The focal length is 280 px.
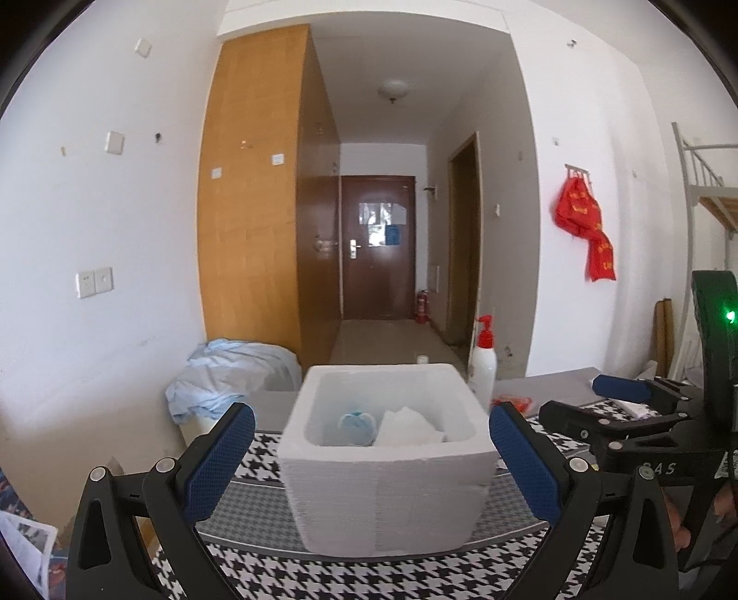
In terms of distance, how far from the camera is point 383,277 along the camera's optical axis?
3.892 metres

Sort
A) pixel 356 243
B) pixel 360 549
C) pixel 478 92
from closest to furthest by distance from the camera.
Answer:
pixel 360 549 → pixel 478 92 → pixel 356 243

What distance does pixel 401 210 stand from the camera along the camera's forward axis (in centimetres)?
366.5

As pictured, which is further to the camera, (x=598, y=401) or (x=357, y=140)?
(x=357, y=140)

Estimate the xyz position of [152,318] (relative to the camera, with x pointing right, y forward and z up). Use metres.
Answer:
(-0.953, 0.975, 0.014)

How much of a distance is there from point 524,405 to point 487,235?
5.756ft

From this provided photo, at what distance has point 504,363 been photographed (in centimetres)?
172.2

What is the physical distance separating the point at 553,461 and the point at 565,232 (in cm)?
164.3

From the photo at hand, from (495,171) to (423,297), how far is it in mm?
2272

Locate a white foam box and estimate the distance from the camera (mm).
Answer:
(385, 466), 186 mm

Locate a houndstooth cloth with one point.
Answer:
(360, 572)

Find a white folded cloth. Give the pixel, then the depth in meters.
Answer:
(408, 427), 0.310 meters

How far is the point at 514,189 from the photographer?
1.450 m

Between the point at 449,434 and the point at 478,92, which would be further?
the point at 478,92

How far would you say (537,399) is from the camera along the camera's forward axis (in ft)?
1.714

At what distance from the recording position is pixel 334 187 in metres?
3.007

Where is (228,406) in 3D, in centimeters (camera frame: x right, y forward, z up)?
(-57.4, 100.4, -34.1)

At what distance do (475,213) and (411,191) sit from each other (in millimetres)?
1543

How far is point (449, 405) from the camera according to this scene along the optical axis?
0.965 ft

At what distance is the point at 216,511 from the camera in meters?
0.267
